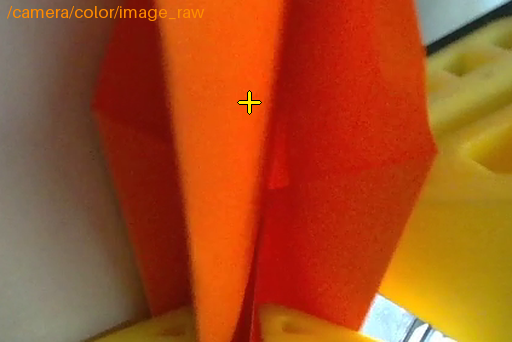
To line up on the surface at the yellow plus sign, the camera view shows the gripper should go up.
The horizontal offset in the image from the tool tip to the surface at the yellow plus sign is 0.2 centimetres to the right.
